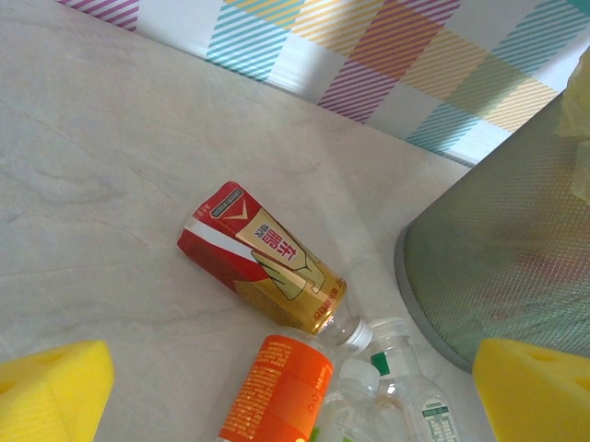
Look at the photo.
What translation of the gripper, in its own frame, lands the fingertips on the orange-label bottle at (275, 409)? Use m. No need to be exact.
Answer:
left: 0.01, then down: 0.14, then forward: 0.09
